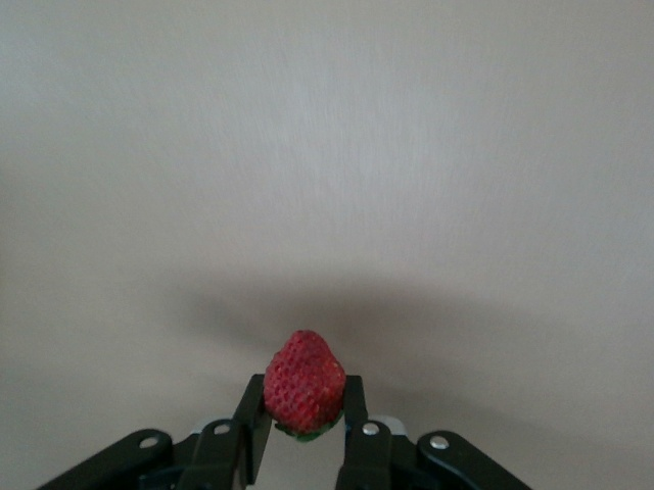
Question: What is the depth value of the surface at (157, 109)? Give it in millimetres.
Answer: 191 mm

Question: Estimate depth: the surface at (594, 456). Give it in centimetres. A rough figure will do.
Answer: 19 cm

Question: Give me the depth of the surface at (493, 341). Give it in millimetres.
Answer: 191 mm

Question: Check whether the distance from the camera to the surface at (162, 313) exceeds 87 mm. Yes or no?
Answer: yes

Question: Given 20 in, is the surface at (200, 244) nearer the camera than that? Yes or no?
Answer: yes

